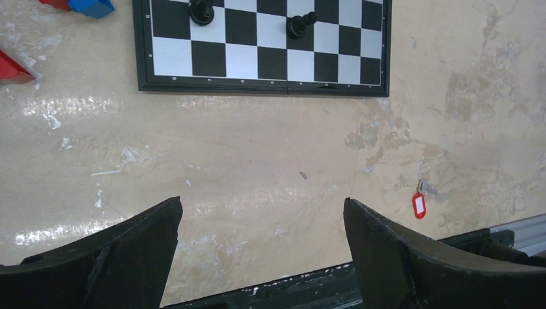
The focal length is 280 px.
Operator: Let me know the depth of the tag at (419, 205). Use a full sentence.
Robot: The tag at (419, 205) appears at a camera distance of 46.6 cm.
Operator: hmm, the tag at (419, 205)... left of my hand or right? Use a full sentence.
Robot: Relative to the gripper, the tag at (419, 205) is on the right.
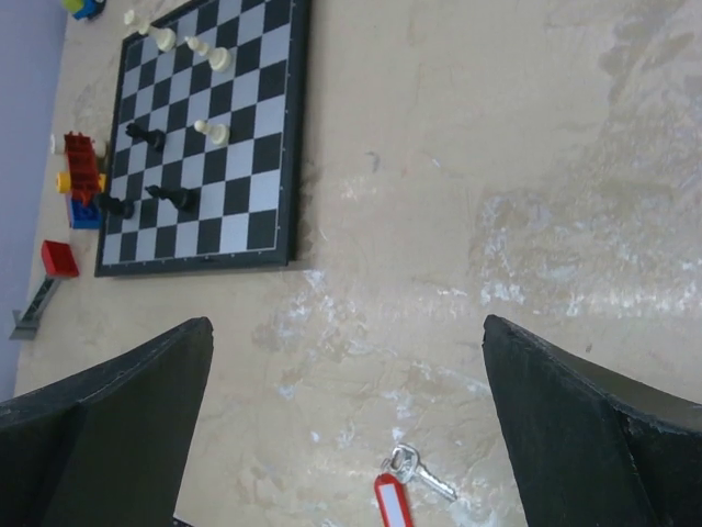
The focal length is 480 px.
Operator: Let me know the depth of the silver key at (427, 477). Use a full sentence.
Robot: The silver key at (427, 477) appears at a camera distance of 33.0 cm.
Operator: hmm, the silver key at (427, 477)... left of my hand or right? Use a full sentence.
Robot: Relative to the gripper, the silver key at (427, 477) is on the right.
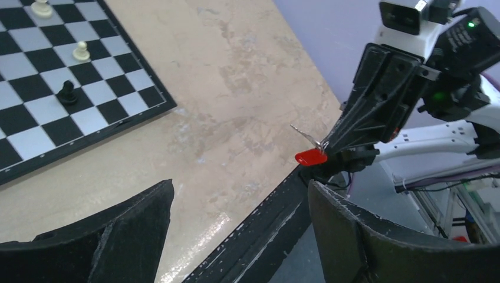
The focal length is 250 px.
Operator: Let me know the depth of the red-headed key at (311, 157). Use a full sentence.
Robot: The red-headed key at (311, 157) appears at a camera distance of 27.7 cm.
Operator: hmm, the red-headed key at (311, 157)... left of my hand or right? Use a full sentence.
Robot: Relative to the gripper, the red-headed key at (311, 157) is on the right.
